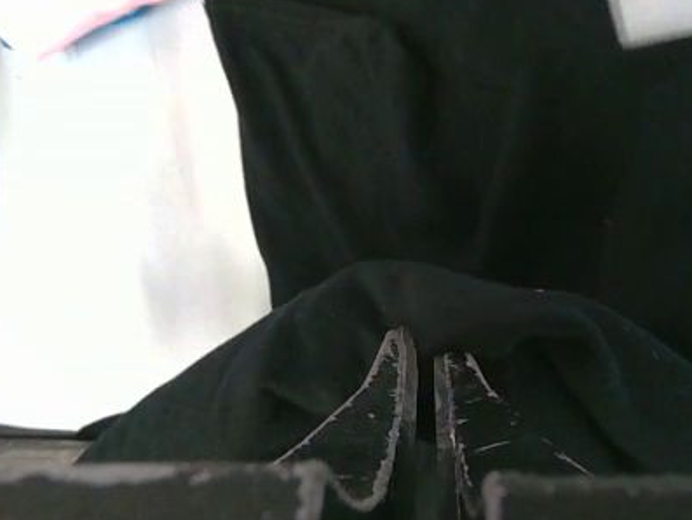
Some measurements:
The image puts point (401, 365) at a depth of 115 millimetres.
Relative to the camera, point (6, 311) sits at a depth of 616 millimetres.
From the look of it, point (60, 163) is 512 millimetres from the camera.
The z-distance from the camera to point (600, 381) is 168 millimetres.
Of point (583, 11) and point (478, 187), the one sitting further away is point (478, 187).
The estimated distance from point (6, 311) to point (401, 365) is 582 millimetres.
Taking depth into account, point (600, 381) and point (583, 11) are 120 millimetres apart.
